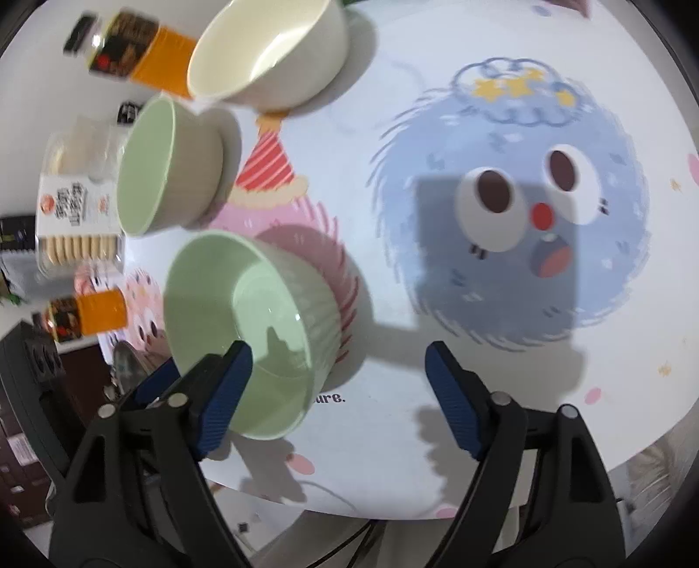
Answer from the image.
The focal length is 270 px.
- measured depth of the spot at (465, 272): 13.0 centimetres
- proximity winner the spot at (243, 102) vs the spot at (454, 403): the spot at (454, 403)
- closer one (the spot at (354, 120), the spot at (476, 201)): the spot at (476, 201)
- depth to the spot at (452, 224): 13.0 centimetres
- direct distance the spot at (452, 224)–the spot at (476, 201): 1.8 centimetres
